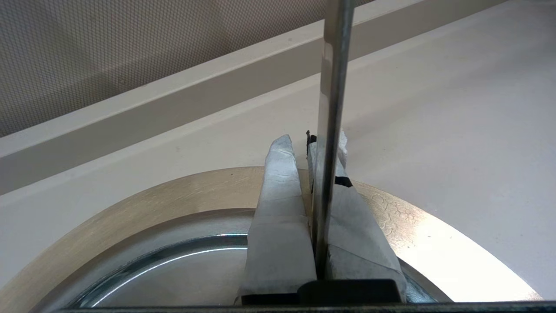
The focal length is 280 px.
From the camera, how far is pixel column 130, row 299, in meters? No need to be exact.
Roughly 0.13 m from the viewpoint.
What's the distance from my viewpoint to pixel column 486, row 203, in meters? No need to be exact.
Close to 0.13 m.
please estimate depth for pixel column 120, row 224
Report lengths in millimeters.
Pixel column 120, row 224 sits about 135 mm away.
